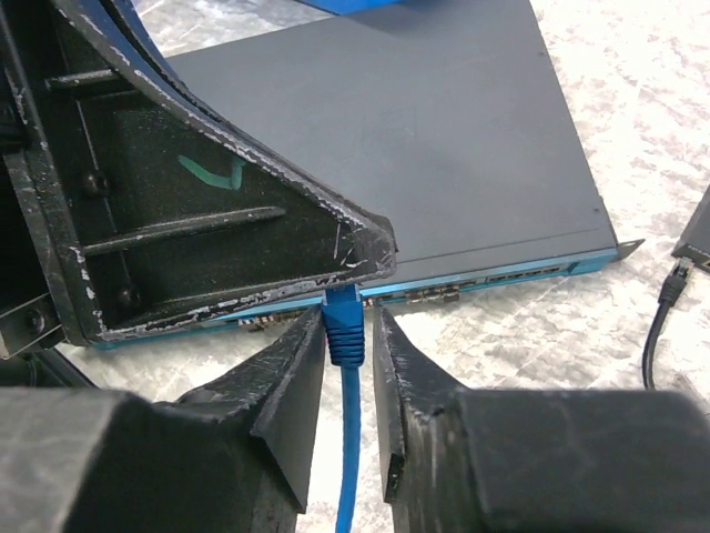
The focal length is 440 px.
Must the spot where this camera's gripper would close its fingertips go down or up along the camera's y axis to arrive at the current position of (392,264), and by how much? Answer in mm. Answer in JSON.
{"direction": "up", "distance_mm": 18}

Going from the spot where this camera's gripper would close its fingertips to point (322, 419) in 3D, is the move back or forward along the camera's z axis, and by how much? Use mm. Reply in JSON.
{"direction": "forward", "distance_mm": 199}

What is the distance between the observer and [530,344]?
340 mm

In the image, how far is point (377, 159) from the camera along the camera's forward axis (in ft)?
1.21

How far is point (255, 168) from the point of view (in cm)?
11.7

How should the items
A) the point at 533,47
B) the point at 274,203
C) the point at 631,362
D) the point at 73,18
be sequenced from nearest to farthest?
the point at 73,18
the point at 274,203
the point at 631,362
the point at 533,47

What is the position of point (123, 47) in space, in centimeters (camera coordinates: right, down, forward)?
(-5.6, -5.1, 10.1)

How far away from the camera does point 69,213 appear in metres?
0.10

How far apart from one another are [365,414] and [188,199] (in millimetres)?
268

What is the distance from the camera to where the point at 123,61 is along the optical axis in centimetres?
9.7

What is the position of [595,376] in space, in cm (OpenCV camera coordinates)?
(17.4, 8.5, 32.5)

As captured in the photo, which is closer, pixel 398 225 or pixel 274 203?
pixel 274 203

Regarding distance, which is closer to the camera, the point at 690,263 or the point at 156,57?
the point at 156,57

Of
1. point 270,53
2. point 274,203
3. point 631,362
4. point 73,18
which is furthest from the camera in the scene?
point 270,53

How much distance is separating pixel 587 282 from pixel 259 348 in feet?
0.91

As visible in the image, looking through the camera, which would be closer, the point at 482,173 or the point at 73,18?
the point at 73,18

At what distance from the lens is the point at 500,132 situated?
1.175 ft

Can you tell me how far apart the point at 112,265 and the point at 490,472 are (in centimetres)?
11.1

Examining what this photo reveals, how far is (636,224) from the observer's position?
0.36 m

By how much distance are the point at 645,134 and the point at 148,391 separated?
493 millimetres

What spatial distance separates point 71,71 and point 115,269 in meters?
0.05

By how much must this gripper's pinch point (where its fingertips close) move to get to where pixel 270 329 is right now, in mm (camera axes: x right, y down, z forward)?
(-76, 38, 231)

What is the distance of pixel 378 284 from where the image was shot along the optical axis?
1.089 ft

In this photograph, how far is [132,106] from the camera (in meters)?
0.11

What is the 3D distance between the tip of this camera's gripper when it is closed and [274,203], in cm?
5.0

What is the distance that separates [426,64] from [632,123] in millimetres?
193

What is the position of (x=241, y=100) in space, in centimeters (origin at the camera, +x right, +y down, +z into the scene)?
(-11.6, -15.6, 41.5)
